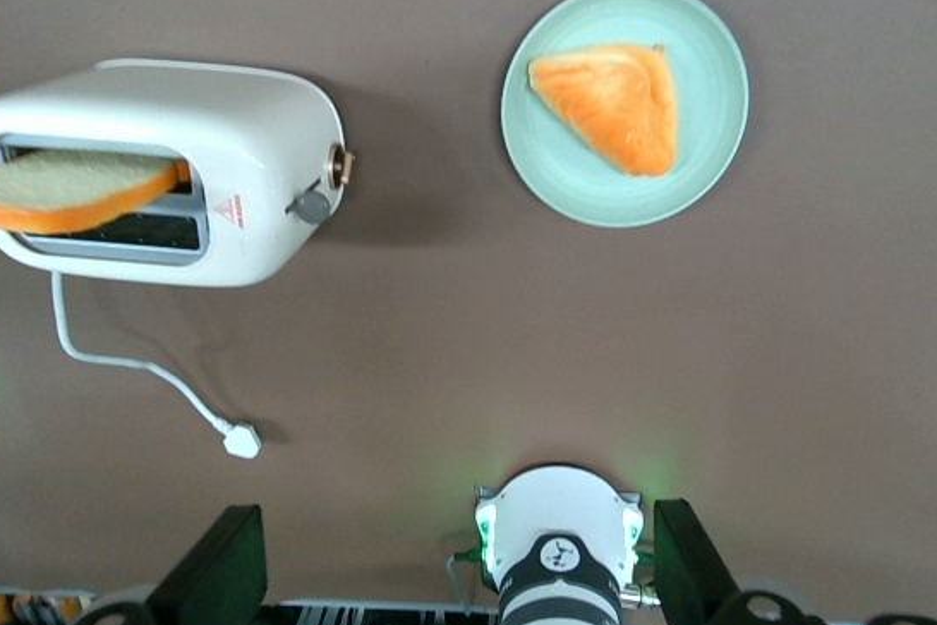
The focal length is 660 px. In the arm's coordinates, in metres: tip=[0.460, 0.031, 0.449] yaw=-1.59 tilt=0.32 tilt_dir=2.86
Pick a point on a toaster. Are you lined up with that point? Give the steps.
Toaster: pixel (270, 112)
Spot straight below the gripper: (540, 104)
Gap right in the picture ≈ -0.189 m
Gap up in the picture ≈ 0.016 m
Picture right, in the arm's axes = (cos(yaw), sin(yaw)) = (cos(-1.59), sin(-1.59)) = (-0.019, -1.000)
Picture up, in the arm's axes = (-sin(yaw), cos(yaw)) = (1.000, -0.019)
Move = gap right · picture right + gap up · picture up = -0.189 · (-0.019, -1.000) + 0.016 · (1.000, -0.019) = (0.020, 0.189) m
New position = tip + move = (0.460, 0.031) + (0.020, 0.189) = (0.480, 0.220) m
Distance to move = √(0.020² + 0.189²) = 0.190 m
Lined up (within 0.02 m)? 0.190 ≥ 0.02, so no
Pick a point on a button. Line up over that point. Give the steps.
Button: pixel (308, 206)
Spot straight below the gripper: (540, 104)
Gap right in the picture ≈ -0.157 m
Gap up in the picture ≈ -0.042 m
Picture right, in the arm's axes = (cos(yaw), sin(yaw)) = (cos(-1.59), sin(-1.59)) = (-0.019, -1.000)
Picture up, in the arm's axes = (-sin(yaw), cos(yaw)) = (1.000, -0.019)
Move = gap right · picture right + gap up · picture up = -0.157 · (-0.019, -1.000) + (-0.042) · (1.000, -0.019) = (-0.039, 0.158) m
New position = tip + move = (0.460, 0.031) + (-0.039, 0.158) = (0.421, 0.189) m
Distance to move = √((-0.039)² + 0.158²) = 0.163 m
Lined up to begin with (within 0.02 m)? 0.163 ≥ 0.02, so no
